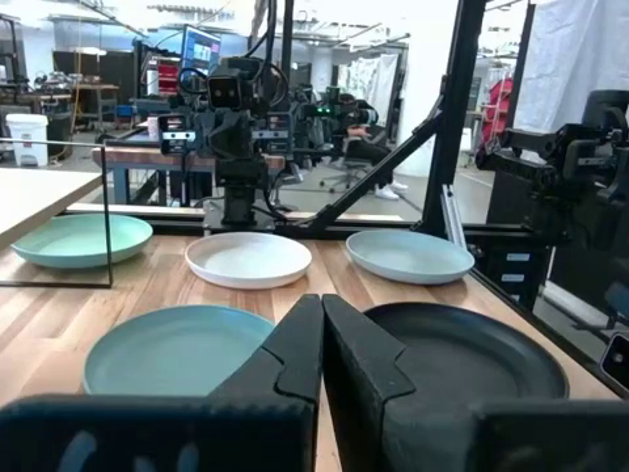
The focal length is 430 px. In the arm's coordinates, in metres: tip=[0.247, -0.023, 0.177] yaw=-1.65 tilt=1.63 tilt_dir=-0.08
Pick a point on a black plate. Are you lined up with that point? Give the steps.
Black plate: pixel (471, 361)
Where the gripper would land if lowered straight down: below the picture
Gap right in the picture: about 0.187 m
Gap up in the picture: about 0.278 m
Picture right, in the arm's axes = (cos(yaw), sin(yaw)) = (cos(-1.65), sin(-1.65)) = (-0.079, -0.997)
Picture up, in the arm's axes = (-sin(yaw), cos(yaw)) = (0.997, -0.079)
Move = gap right * picture right + gap up * picture up = 0.187 * (-0.079, -0.997) + 0.278 * (0.997, -0.079) = (0.262, -0.208) m
New position = tip + move = (0.247, -0.023) + (0.262, -0.208) = (0.509, -0.231) m
Length of the move = sqrt(0.262^2 + (-0.208)^2) = 0.335 m
Lined up (within 0.02 m)? 0.335 >= 0.02, so no
